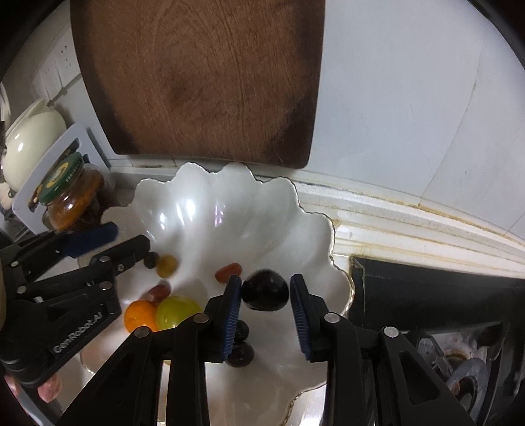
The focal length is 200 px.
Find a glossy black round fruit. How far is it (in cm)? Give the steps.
Position in the image: (264, 290)
Edge pixels: (263, 311), (267, 268)
Size in the image = √((267 - 263)² + (311 - 268)²) = 43 px
Physical size ≈ 2.5 cm
Depth = focal length · physical size / size in the image = 200 · 2.5 / 43 = 11.6 cm
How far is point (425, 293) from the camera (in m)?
0.185
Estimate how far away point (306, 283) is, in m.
0.186
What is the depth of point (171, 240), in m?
0.235
